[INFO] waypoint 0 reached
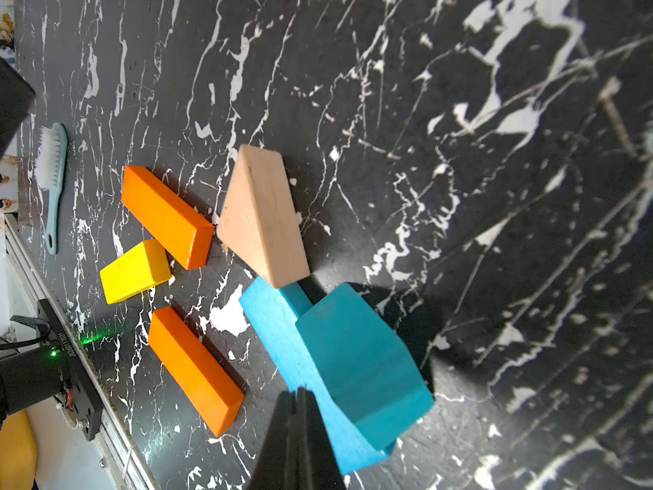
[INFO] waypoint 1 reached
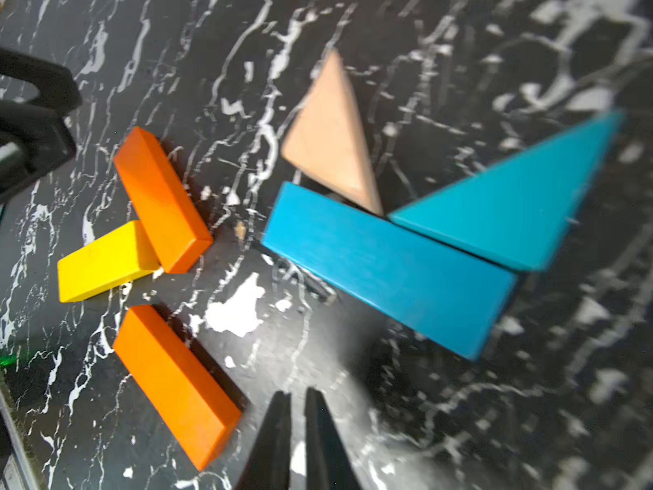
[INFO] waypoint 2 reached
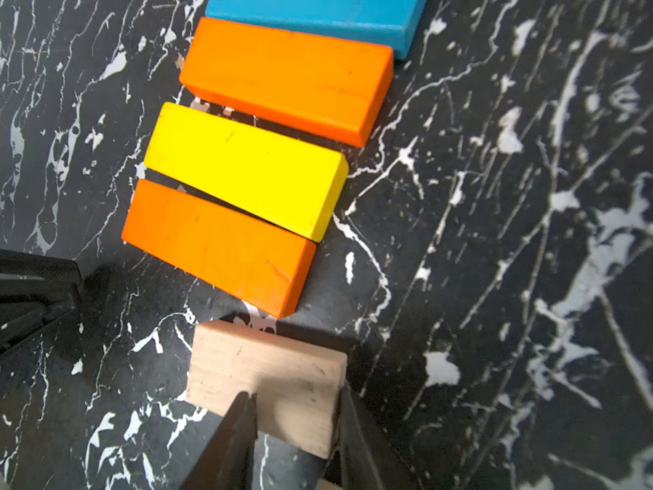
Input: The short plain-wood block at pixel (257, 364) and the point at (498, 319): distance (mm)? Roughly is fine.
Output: approximately 79mm
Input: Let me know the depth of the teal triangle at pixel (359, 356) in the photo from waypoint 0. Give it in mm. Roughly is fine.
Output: approximately 95mm
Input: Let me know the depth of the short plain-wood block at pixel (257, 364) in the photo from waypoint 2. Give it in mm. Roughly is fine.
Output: approximately 91mm
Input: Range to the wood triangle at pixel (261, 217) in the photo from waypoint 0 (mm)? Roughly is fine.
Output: approximately 111mm
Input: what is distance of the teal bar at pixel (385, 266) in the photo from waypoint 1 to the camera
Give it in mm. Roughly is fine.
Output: approximately 103mm
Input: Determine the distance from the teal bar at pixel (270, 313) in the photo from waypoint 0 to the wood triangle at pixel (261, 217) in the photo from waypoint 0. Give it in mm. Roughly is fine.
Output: approximately 46mm
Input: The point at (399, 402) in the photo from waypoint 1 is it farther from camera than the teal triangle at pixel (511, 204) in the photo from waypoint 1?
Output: yes
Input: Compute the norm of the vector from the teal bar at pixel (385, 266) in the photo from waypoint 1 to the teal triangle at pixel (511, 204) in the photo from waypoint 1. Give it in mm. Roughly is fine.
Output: approximately 41mm
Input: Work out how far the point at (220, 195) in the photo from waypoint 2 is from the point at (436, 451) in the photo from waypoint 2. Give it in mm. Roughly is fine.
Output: approximately 112mm
